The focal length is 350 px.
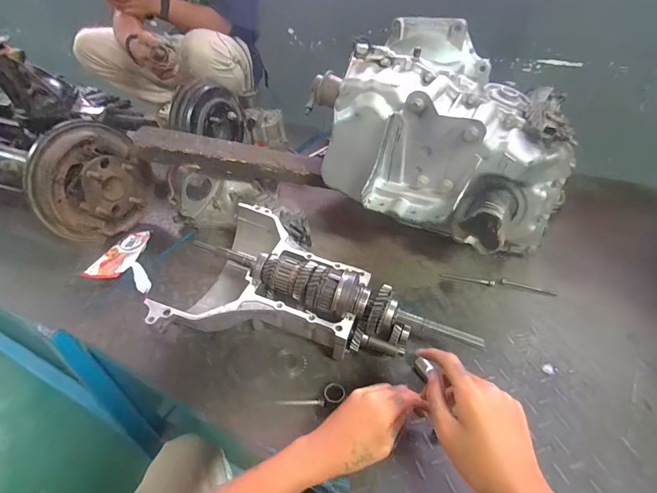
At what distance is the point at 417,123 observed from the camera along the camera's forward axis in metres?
0.58

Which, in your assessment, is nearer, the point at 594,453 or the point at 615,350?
the point at 594,453

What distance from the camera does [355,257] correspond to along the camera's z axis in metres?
0.80

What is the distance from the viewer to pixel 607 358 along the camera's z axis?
563 mm

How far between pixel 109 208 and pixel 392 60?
2.218 ft

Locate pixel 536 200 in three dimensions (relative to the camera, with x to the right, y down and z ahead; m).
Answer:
(0.372, -0.082, 0.628)

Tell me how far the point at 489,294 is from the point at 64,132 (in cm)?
91.9

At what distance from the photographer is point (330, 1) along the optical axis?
2.19m

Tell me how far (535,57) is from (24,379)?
104.17 inches

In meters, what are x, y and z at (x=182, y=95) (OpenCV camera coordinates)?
(-0.380, -0.392, 0.912)

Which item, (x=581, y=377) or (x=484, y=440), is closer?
(x=484, y=440)

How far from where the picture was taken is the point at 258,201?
0.82 metres

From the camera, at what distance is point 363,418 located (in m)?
0.43

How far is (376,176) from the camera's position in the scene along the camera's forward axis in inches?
25.97

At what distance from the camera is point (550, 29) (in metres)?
1.74

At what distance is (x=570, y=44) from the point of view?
5.647 ft

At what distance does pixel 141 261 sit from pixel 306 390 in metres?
0.48

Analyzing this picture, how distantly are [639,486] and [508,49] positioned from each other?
1.97m

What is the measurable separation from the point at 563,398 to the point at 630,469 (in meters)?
0.10

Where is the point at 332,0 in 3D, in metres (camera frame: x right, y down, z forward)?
(0.027, -1.535, 2.194)

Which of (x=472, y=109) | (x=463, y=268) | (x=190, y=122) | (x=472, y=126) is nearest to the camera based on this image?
(x=472, y=126)

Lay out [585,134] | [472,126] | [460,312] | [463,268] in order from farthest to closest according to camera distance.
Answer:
[585,134]
[463,268]
[460,312]
[472,126]

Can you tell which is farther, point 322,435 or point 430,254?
point 430,254
